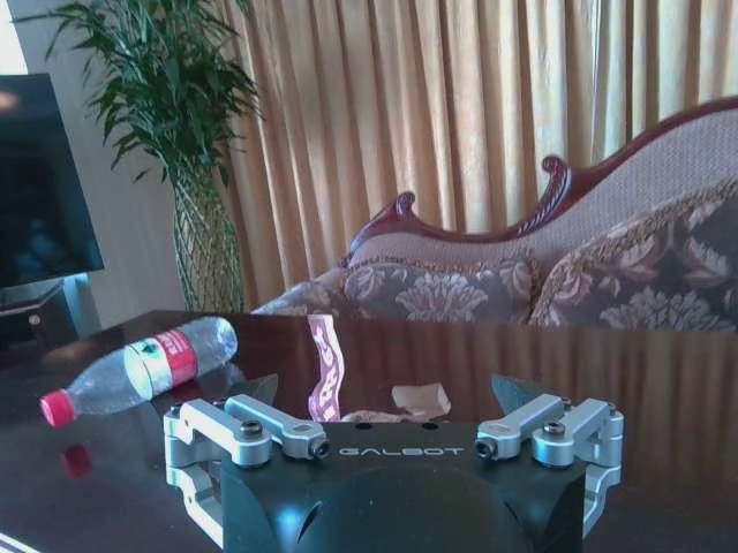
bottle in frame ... Yes.
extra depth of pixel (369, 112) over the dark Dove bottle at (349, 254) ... No dark Dove bottle visible.
